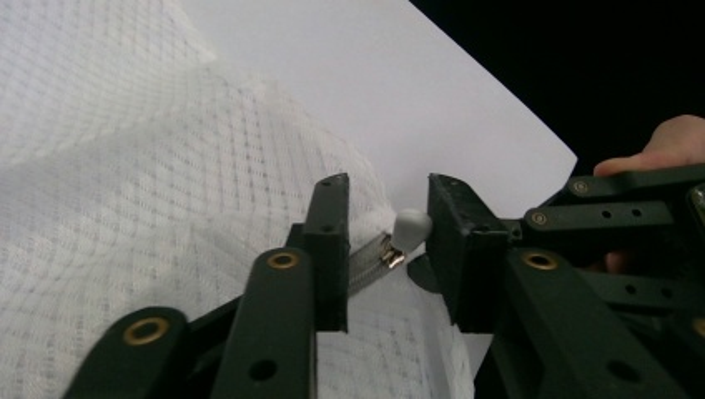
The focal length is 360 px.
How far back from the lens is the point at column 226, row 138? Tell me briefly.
About 0.19 m.
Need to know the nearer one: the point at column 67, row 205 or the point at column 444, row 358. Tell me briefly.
The nearer one is the point at column 67, row 205.
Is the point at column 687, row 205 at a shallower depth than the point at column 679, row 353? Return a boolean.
false
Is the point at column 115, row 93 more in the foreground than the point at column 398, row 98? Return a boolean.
true
